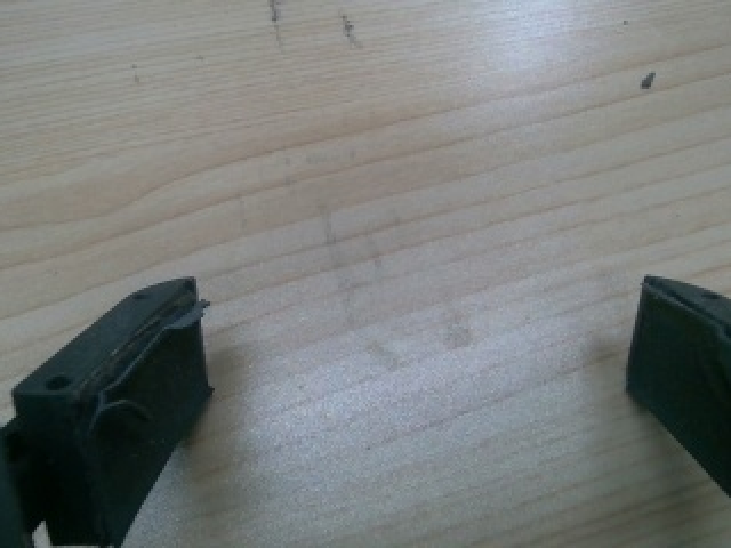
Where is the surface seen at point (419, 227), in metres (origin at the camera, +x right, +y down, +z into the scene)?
(0.013, -0.011, 0.120)

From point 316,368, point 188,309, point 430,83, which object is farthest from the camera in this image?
point 430,83

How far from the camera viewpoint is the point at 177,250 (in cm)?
11.7

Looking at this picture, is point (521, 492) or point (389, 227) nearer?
point (521, 492)

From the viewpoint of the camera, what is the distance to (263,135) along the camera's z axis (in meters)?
0.13

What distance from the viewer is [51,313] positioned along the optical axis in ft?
0.36

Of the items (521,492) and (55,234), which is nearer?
(521,492)

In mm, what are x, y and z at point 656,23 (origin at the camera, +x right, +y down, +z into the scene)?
(91, -78, 153)

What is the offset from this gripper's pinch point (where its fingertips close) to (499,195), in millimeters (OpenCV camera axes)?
(24, -27, 11)

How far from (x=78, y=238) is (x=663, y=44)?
173mm

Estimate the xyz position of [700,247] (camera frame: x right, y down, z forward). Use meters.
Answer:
(0.080, -0.006, 0.118)

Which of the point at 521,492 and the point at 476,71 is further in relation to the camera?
the point at 476,71

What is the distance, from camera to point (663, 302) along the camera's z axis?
0.08 metres

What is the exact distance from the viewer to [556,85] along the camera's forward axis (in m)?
0.14

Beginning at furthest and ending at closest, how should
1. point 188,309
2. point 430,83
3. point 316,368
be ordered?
point 430,83, point 316,368, point 188,309

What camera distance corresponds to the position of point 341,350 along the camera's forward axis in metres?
0.11

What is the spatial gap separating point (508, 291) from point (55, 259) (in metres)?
0.10

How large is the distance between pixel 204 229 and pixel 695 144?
0.13 metres

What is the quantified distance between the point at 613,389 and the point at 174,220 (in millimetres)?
107

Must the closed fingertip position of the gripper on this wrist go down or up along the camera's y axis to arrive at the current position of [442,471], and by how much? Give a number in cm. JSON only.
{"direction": "down", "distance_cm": 3.1}

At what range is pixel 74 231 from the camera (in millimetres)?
119

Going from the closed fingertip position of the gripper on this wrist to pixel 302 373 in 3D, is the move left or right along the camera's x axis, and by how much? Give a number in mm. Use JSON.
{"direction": "left", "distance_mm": 23}

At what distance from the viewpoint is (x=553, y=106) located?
0.452 feet

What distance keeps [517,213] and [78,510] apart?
0.345 feet

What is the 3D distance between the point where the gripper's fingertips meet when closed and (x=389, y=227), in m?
0.02

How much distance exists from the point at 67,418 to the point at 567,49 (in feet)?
0.51

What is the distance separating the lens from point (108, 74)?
0.472 ft
